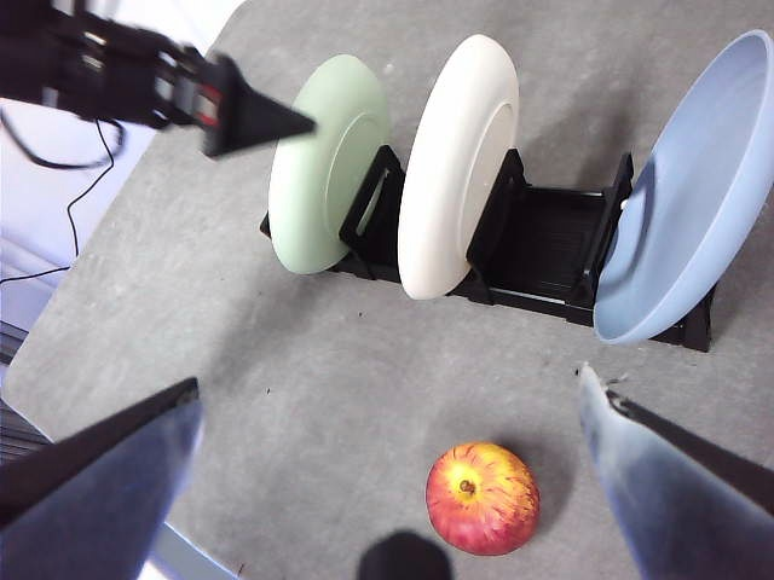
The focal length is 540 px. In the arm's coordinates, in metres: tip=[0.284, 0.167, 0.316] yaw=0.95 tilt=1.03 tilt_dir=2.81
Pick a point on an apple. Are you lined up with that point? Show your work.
Apple: pixel (481, 498)
Spot straight below the gripper: (587, 563)
Gap right in the image ≈ -0.050 m
Gap up in the image ≈ 0.032 m
Image right, in the arm's axes = (cos(yaw), sin(yaw)) = (cos(0.95), sin(0.95)) = (0.582, 0.813)
Image up, in the arm's axes = (-sin(yaw), cos(yaw)) = (-0.813, 0.582)
Move = gap right × image right + gap up × image up = -0.050 × (0.582, 0.813) + 0.032 × (-0.813, 0.582) = (-0.055, -0.022) m
New position = tip + move = (0.284, 0.167) + (-0.055, -0.022) = (0.229, 0.145) m
Distance to move = √((-0.055)² + (-0.022)²) = 0.059 m
Lined up (within 0.02 m)? 0.059 ≥ 0.02, so no
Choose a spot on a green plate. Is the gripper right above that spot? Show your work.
Green plate: pixel (318, 169)
Spot straight below the gripper: (587, 563)
Gap right in the image ≈ -0.132 m
Gap up in the image ≈ 0.263 m
Image right, in the arm's axes = (cos(yaw), sin(yaw)) = (cos(0.95), sin(0.95)) = (0.582, 0.813)
Image up, in the arm's axes = (-sin(yaw), cos(yaw)) = (-0.813, 0.582)
Move = gap right × image right + gap up × image up = -0.132 × (0.582, 0.813) + 0.263 × (-0.813, 0.582) = (-0.291, 0.046) m
New position = tip + move = (0.284, 0.167) + (-0.291, 0.046) = (-0.007, 0.213) m
Distance to move = √((-0.291)² + 0.046²) = 0.295 m
Lined up (within 0.02 m)? 0.295 ≥ 0.02, so no
